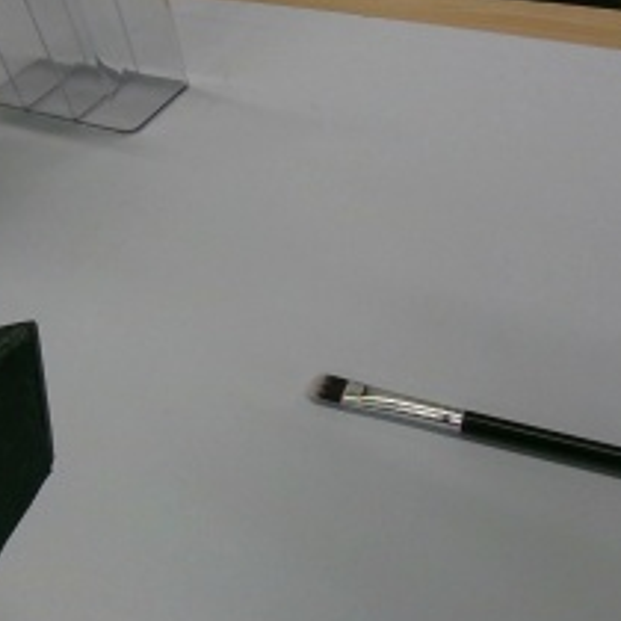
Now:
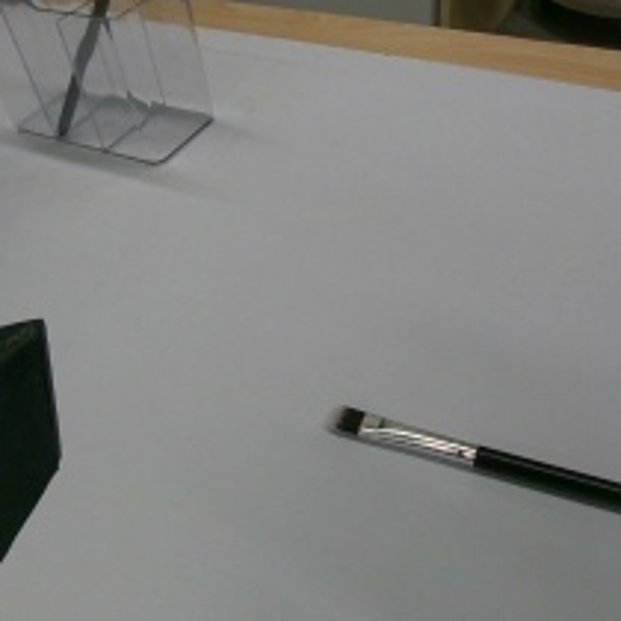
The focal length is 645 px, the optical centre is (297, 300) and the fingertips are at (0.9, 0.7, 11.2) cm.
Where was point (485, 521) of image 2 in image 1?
[473, 488]
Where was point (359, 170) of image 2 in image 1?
[339, 133]
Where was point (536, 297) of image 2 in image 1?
[522, 260]
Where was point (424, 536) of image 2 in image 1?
[410, 505]
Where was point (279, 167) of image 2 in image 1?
[257, 132]
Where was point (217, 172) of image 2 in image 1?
[193, 140]
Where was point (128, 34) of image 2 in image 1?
[97, 1]
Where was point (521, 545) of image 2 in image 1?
[510, 511]
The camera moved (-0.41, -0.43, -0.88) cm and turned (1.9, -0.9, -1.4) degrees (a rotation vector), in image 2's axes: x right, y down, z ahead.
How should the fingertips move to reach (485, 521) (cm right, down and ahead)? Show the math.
In image 1: (473, 488)
Lens distortion: small
Without the rotation = (473, 488) rotated by (-1.9, 0.9, 1.4) degrees = (481, 517)
Disparity in x = 481 - 485 = -4 px, too small to triangulate
Estimated depth ≈ 20.3 cm
Right of the camera = (x - centre x) · depth / focal length = (485 - 297) · 20.3 / 645 = 5.9 cm
Down from the camera = (y - centre y) · depth / focal length = (521 - 300) · 20.3 / 645 = 7.0 cm
From the fingertips = (right, down, depth) - fingertips = (5.9, 7.0, 20.3) - (0.9, 0.7, 11.2) = (5.0, 6.3, 9.1) cm
Would closing now pinch that exact spot? no
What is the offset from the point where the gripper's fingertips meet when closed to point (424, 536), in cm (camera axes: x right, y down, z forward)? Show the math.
In image 1: (410, 505)
Lens distortion: small
Without the rotation = (410, 505) rotated by (-1.9, 0.9, 1.4) degrees = (416, 532)
Disparity in x = 416 - 424 = -8 px, too small to triangulate
Estimated depth ≈ 20.2 cm
Right of the camera = (x - centre x) · depth / focal length = (424 - 297) · 20.2 / 645 = 4.0 cm
Down from the camera = (y - centre y) · depth / focal length = (536 - 300) · 20.2 / 645 = 7.4 cm
From the fingertips = (right, down, depth) - fingertips = (4.0, 7.4, 20.2) - (0.9, 0.7, 11.2) = (3.1, 6.7, 9.0) cm
Would closing now pinch that exact spot? no
